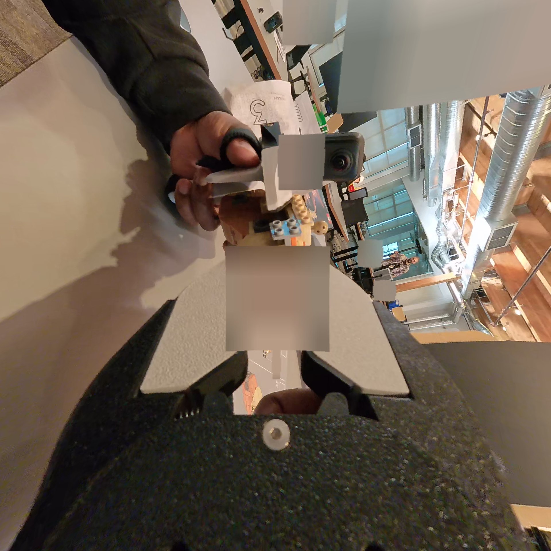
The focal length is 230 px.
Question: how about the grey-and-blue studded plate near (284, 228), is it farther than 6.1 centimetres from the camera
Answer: yep

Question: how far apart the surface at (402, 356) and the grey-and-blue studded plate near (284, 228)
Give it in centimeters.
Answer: 8.3

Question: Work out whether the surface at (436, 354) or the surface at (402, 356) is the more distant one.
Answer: surface at (436, 354)

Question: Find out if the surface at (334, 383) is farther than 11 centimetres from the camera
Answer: nope

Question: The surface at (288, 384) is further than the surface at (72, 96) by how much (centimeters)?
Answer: 17.5

